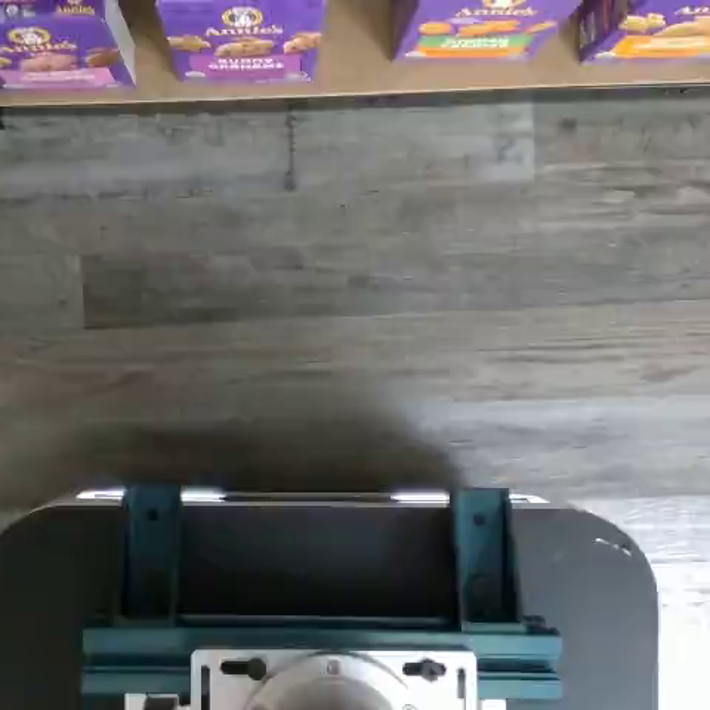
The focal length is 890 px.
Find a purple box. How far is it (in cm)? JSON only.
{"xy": [258, 40], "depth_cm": 80.2}
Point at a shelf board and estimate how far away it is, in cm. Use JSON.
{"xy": [357, 67], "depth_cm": 91.8}
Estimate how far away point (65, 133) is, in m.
0.996
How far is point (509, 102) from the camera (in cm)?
98.7
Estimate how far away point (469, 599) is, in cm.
60.7
